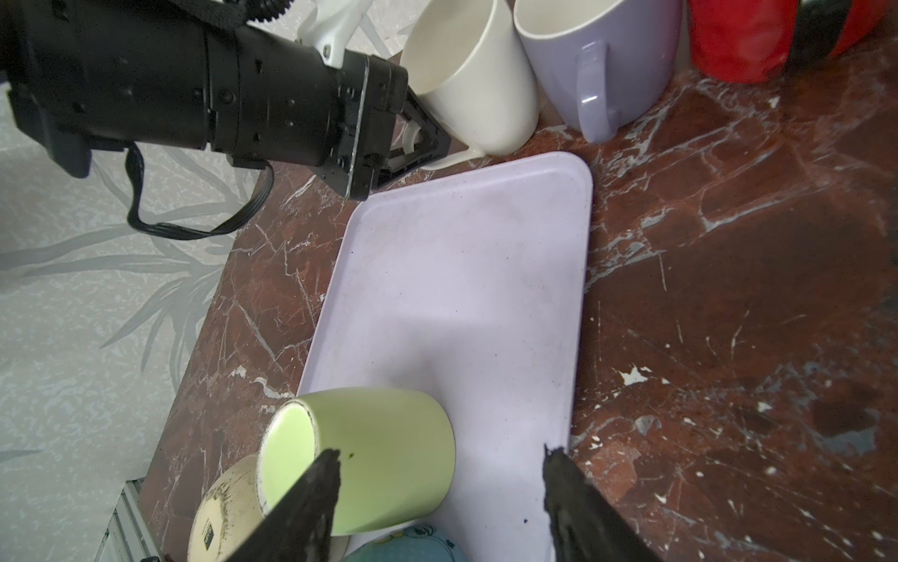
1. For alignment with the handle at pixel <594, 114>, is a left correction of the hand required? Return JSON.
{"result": false}
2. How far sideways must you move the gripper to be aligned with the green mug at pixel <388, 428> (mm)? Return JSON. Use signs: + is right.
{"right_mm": -27}
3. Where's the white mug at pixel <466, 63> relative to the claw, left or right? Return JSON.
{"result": "right"}
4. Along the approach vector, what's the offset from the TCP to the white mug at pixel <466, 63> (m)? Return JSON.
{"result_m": 0.170}
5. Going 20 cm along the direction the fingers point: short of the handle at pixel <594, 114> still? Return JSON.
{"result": false}
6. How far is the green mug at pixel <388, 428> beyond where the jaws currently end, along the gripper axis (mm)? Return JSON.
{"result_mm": 72}
